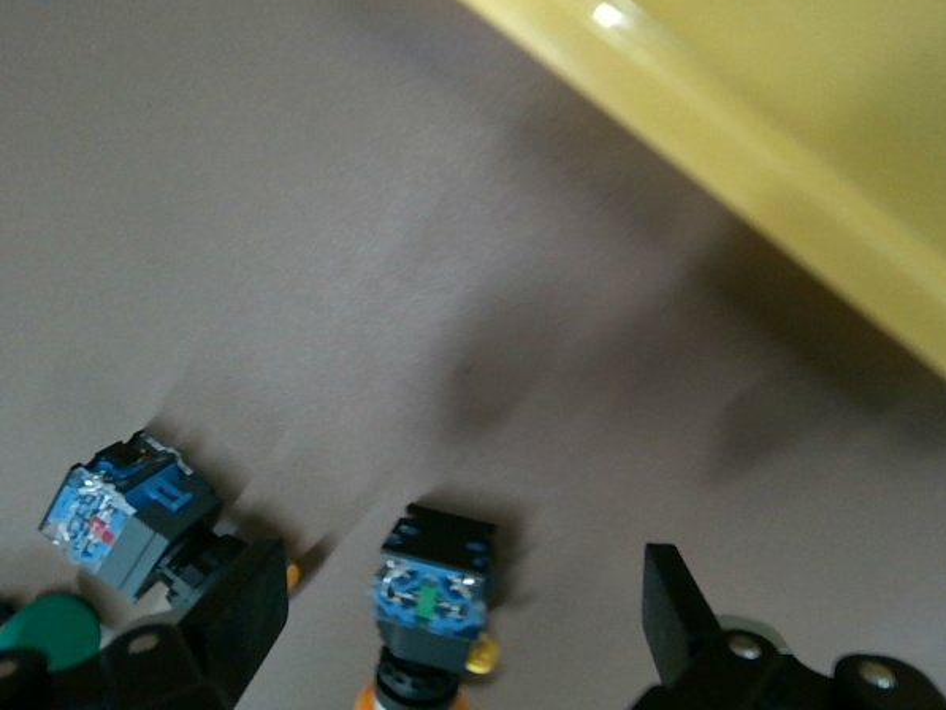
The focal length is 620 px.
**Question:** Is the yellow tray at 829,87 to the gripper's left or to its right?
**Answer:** right

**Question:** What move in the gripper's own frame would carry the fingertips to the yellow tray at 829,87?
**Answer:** right: 0.094 m, up: 0.123 m, forward: 0.007 m

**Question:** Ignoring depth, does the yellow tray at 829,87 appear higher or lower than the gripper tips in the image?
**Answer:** higher

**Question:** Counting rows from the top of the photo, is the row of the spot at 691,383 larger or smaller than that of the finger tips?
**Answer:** smaller

